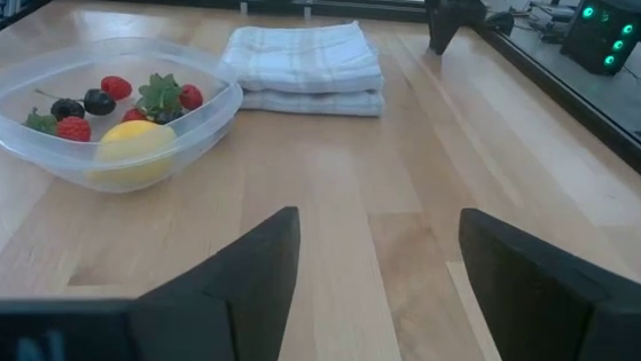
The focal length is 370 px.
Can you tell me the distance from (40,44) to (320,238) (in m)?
0.439

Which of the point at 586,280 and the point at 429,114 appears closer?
the point at 586,280

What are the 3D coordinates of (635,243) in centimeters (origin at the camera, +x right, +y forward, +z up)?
(24.5, 27.7, -4.9)

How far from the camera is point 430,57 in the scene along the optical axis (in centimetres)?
53.0

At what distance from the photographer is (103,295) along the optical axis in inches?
8.61

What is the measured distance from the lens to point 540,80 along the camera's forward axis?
1.569 feet

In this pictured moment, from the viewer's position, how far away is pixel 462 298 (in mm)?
232

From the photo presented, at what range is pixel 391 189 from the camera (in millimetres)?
305

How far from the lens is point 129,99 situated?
0.373 metres

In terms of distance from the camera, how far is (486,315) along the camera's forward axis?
88mm

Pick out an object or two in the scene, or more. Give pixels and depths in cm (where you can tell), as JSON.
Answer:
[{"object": "white-and-grey checked folded cloth", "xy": [305, 68], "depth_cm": 37.6}, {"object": "clear tupperware", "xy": [108, 112]}]

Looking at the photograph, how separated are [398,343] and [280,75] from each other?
0.861ft

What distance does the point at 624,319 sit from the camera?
0.159 feet

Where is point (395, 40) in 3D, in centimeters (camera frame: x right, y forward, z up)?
(11.6, 56.6, 21.7)

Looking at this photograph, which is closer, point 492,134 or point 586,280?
point 586,280

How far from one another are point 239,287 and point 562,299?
56 mm

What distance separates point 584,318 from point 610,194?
13.61 inches
